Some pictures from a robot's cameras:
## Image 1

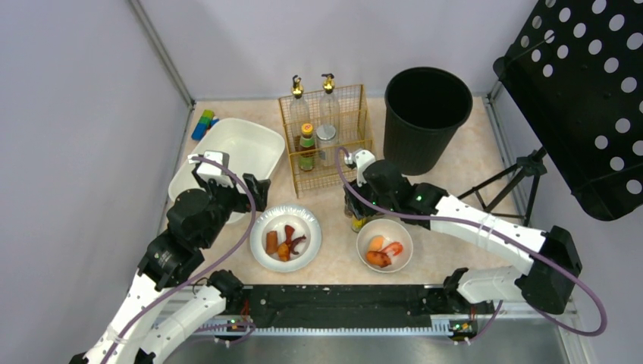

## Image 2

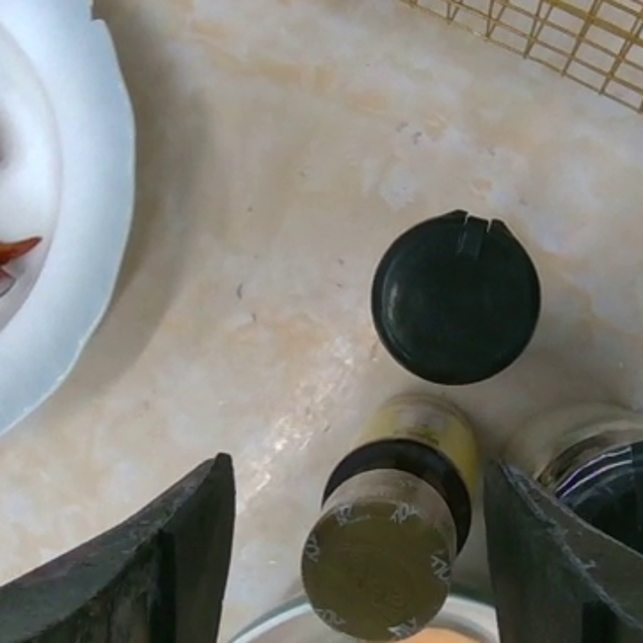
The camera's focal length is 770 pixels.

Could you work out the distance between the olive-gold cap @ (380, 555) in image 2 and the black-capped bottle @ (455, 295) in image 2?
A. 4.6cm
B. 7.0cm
B.
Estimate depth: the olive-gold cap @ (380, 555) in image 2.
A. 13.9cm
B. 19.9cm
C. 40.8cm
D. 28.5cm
A.
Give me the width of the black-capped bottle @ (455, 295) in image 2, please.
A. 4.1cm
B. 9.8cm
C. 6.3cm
A.
